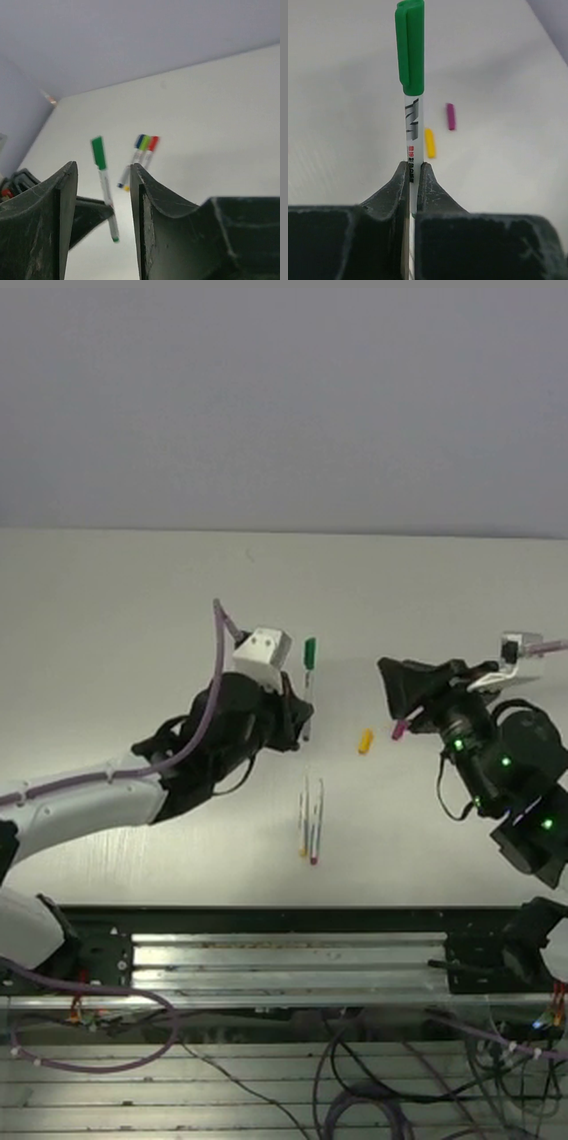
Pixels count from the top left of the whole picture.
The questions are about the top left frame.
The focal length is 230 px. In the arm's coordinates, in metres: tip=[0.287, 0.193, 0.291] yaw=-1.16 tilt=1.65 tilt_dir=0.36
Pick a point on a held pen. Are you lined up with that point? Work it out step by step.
Held pen: pixel (107, 193)
Spot straight below the gripper: (218, 273)
Offset right in the image ≈ -0.078 m
Offset up in the image ≈ 0.064 m
Image right, in the arm's axes = (cos(yaw), sin(yaw)) = (cos(-1.16), sin(-1.16)) = (0.399, -0.917)
Image up, in the arm's axes = (-sin(yaw), cos(yaw)) = (0.917, 0.399)
Move = offset right * image right + offset up * image up = -0.078 * (0.399, -0.917) + 0.064 * (0.917, 0.399) = (0.028, 0.097) m
New position = tip + move = (0.287, 0.193) + (0.028, 0.097) = (0.315, 0.290) m
Distance to move = sqrt(0.028^2 + 0.097^2) = 0.101 m
Lined up (within 0.02 m)? 0.101 >= 0.02, so no
